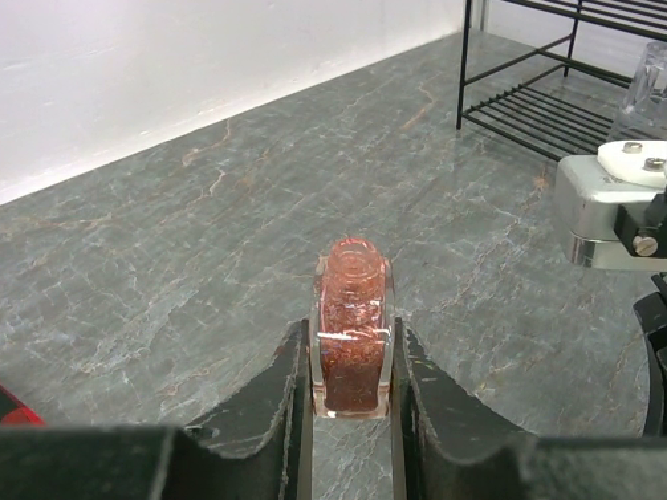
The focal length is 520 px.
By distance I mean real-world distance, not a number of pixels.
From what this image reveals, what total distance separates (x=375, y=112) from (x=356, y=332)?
52.2 cm

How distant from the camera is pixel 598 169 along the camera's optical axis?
15.5 cm

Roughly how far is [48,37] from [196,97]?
161 millimetres

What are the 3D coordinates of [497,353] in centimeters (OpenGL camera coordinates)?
(10.9, -6.8, -33.5)

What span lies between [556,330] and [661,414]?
0.550 feet

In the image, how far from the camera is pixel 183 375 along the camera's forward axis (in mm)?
349

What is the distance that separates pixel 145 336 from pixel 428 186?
278mm

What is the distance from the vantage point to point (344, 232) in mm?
447

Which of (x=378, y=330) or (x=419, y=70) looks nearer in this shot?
(x=378, y=330)

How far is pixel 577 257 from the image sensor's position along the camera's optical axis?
150 mm

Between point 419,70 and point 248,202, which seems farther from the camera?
point 419,70

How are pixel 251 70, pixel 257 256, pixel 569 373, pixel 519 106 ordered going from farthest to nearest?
pixel 251 70
pixel 519 106
pixel 257 256
pixel 569 373

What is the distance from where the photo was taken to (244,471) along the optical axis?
3.2cm

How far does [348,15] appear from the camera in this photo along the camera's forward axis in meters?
0.703

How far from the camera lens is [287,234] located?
0.453 m

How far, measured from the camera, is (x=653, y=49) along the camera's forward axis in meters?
0.447

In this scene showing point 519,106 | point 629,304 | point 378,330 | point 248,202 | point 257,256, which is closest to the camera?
point 378,330

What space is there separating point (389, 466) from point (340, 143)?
0.539 m

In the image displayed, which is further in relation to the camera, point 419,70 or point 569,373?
point 419,70

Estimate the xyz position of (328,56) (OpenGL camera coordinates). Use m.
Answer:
(-0.007, 0.261, -0.712)

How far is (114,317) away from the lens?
1.299 feet

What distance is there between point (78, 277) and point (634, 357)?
1.383 feet

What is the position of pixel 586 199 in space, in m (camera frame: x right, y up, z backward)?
(0.071, 0.014, -0.142)
